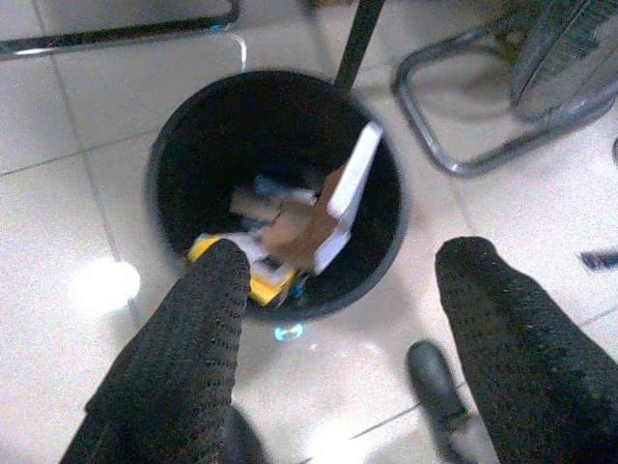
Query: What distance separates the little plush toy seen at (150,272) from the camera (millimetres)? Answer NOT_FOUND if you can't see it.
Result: NOT_FOUND
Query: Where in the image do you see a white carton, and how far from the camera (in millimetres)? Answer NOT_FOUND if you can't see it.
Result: (353,188), 365 mm
